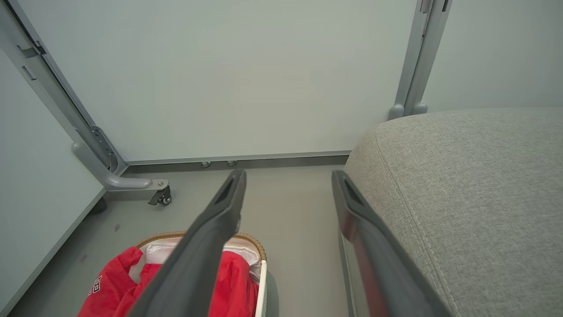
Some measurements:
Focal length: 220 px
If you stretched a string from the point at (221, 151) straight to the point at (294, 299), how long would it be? 49.6 centimetres
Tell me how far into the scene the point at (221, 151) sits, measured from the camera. 74.8 centimetres
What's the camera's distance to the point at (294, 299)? 46.4 centimetres
